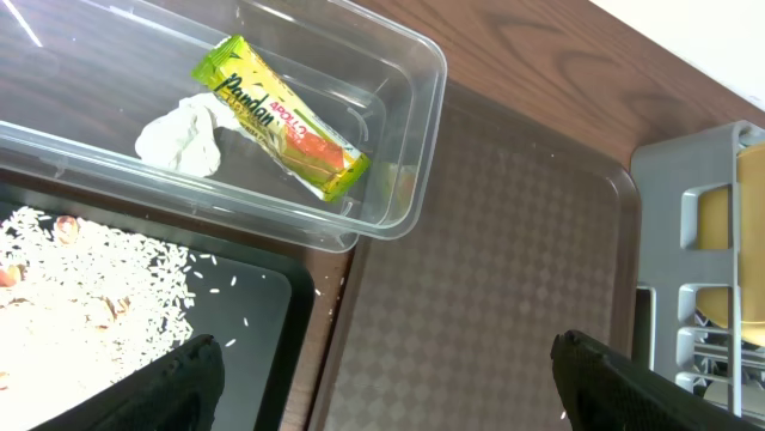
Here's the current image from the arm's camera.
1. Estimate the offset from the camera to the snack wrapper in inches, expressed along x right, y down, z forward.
-3.1, -2.9, 11.4
